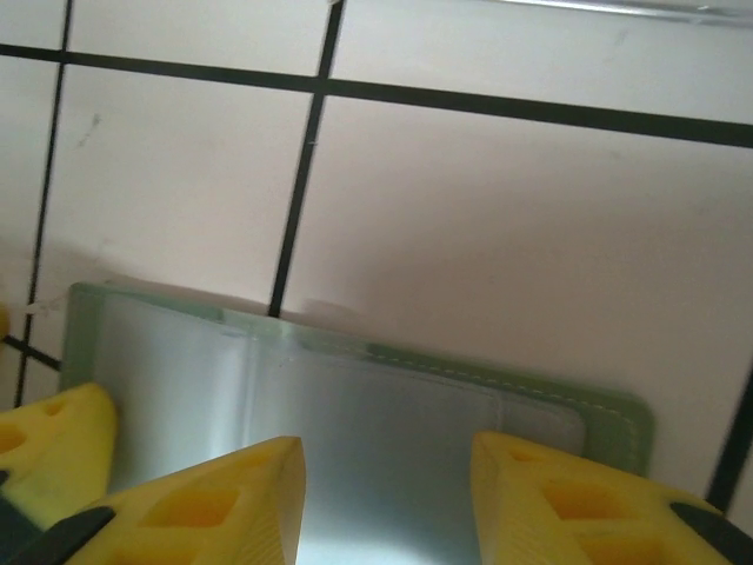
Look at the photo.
To aim the arm at the card holder seen at <353, 389>, jog it 0.3 inches to the left and 0.1 inches up.
The gripper's remaining advance to be level with the card holder seen at <353, 389> is 0.7 inches.
